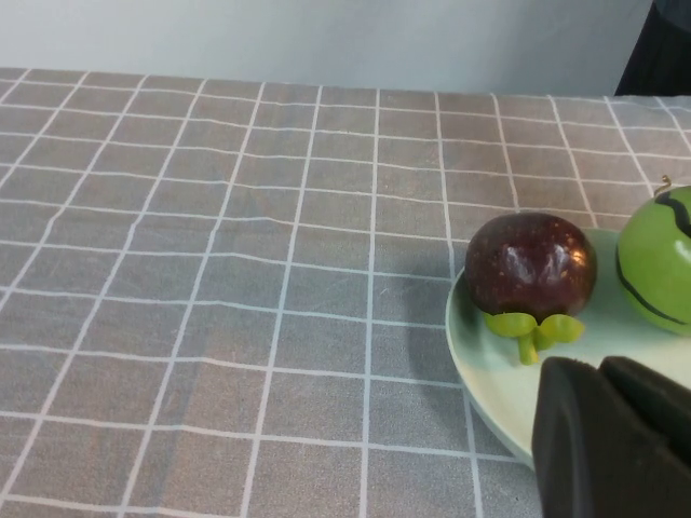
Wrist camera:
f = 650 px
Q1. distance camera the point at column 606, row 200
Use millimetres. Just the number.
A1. 448

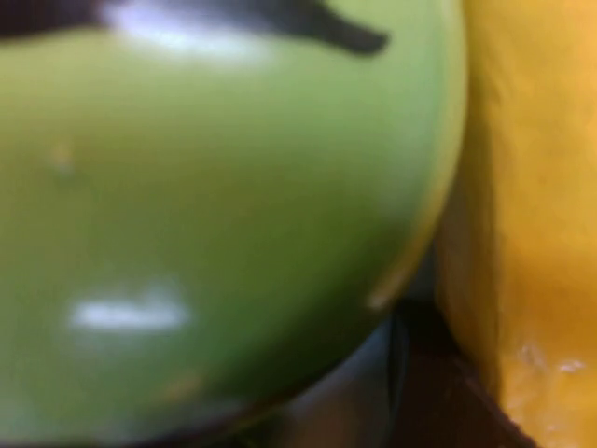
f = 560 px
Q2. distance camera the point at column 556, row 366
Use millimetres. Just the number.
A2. 88

